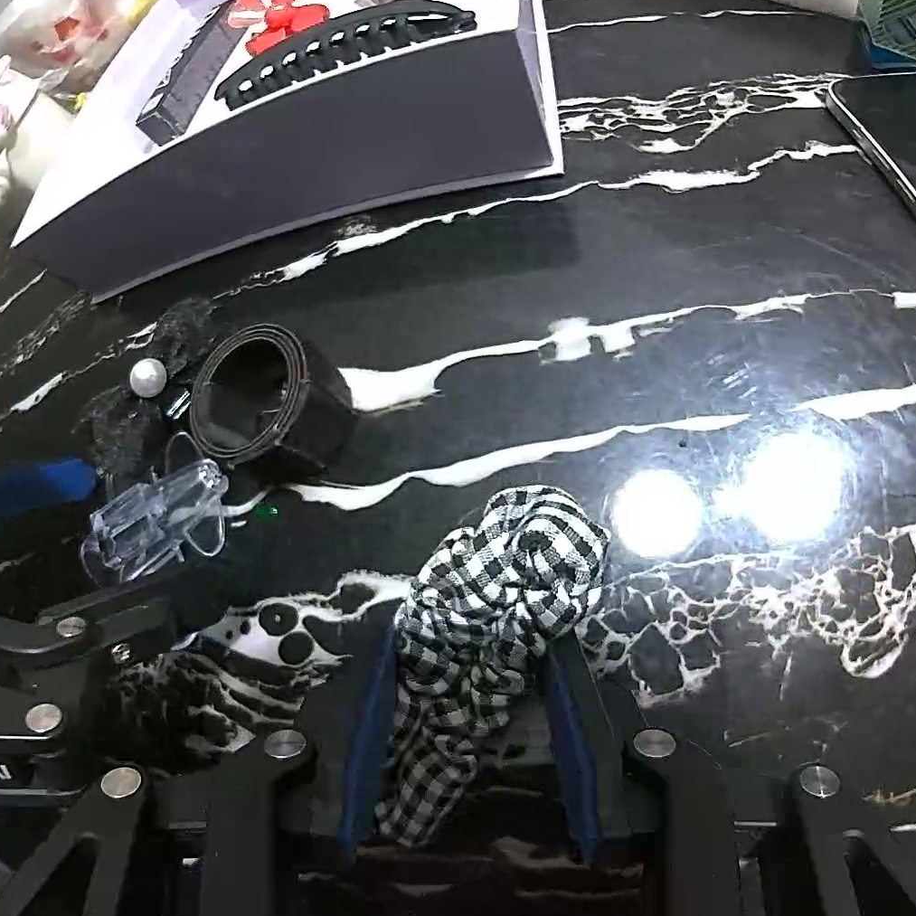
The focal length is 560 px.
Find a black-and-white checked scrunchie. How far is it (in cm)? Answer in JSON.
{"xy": [508, 584], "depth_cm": 10.5}
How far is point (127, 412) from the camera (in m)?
0.142
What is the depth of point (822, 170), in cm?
13.0
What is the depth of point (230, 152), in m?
0.140
